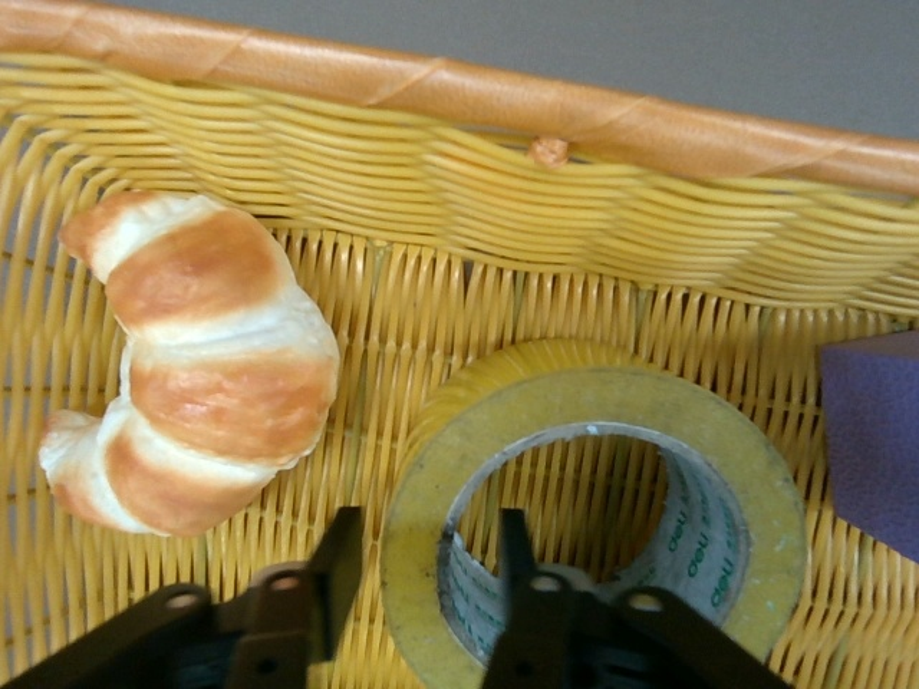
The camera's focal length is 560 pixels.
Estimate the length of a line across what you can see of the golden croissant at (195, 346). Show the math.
True size ≈ 9.3 cm
Endpoints: (176, 534), (210, 199)
Apparent size = √((210 − 176)² + (534 − 199)²) = 337 px
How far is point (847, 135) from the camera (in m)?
0.12
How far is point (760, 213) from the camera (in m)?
0.14
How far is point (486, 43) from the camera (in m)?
0.18
